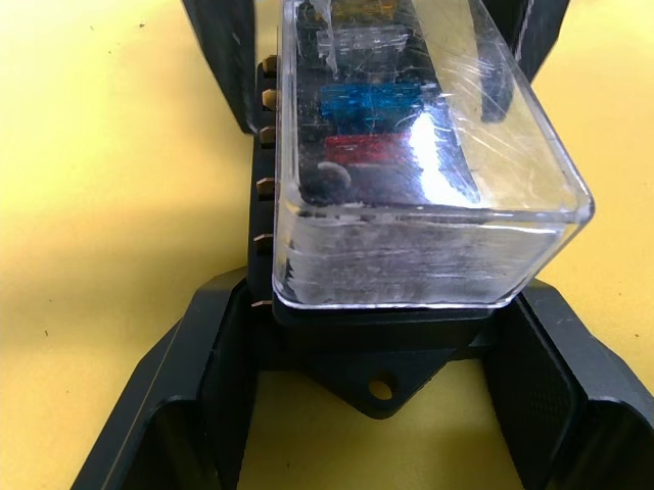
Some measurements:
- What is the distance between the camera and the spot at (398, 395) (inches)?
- ~2.8 inches
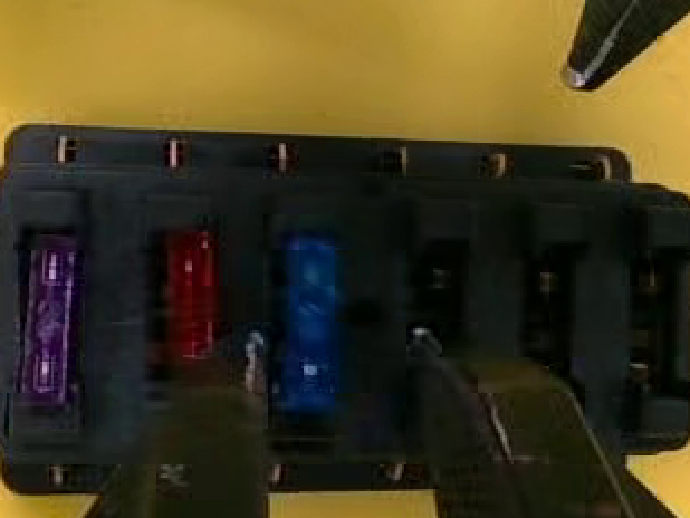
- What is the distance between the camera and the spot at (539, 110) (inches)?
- ~5.9 inches
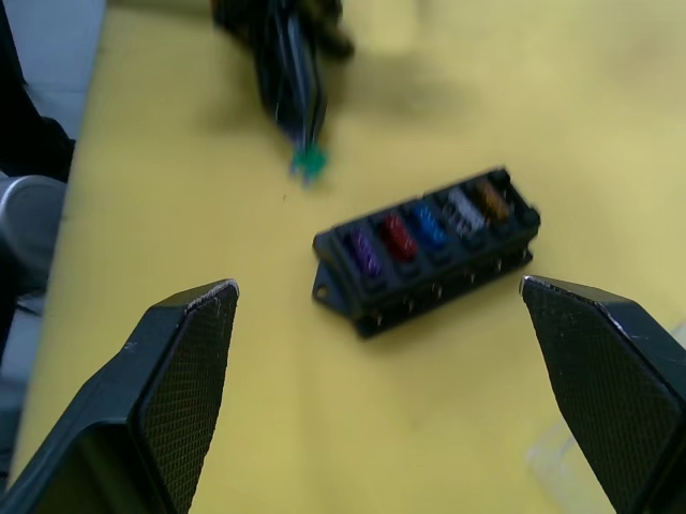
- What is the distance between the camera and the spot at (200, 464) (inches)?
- ~3.0 inches
